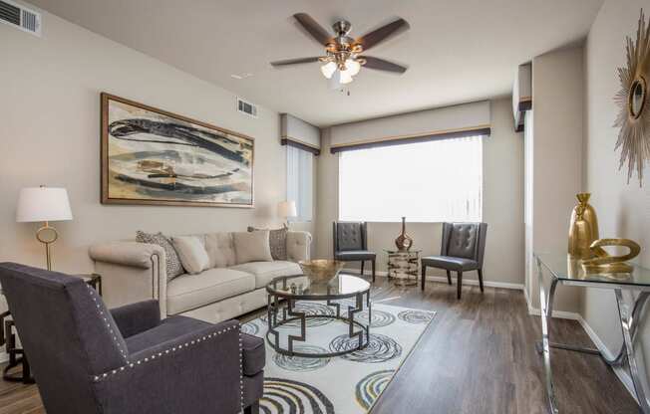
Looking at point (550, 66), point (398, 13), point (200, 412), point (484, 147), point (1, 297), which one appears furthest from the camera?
point (484, 147)

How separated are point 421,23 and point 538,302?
2.95m

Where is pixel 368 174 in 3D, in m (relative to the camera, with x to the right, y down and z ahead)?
(0.77, -0.58, 5.70)

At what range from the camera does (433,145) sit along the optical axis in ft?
16.8

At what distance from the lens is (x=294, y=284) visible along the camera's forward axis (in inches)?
113

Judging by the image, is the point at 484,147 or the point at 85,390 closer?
the point at 85,390

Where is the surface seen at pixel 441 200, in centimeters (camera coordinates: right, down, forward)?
(182, -10, 502)

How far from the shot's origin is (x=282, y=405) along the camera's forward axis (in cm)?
175

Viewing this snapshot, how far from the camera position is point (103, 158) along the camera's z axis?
9.48 feet

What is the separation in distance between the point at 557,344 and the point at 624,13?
2322 mm

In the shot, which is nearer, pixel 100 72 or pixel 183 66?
pixel 100 72

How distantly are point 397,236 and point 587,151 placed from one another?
290 cm

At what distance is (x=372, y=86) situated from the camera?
13.2 ft

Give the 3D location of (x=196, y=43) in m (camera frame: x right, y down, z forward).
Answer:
(-1.22, -1.56, 3.04)

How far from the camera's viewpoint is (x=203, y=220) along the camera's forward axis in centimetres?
387

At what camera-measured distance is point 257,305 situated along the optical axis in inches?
131

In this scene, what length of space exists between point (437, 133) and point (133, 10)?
4040mm

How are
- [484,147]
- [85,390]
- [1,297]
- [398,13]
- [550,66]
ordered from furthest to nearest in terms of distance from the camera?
[484,147] → [550,66] → [398,13] → [1,297] → [85,390]

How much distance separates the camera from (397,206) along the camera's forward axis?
5410mm

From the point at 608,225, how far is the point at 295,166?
13.7 ft

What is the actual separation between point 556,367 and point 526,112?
116 inches

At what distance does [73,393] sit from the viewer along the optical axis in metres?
1.10

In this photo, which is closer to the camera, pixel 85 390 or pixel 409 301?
pixel 85 390
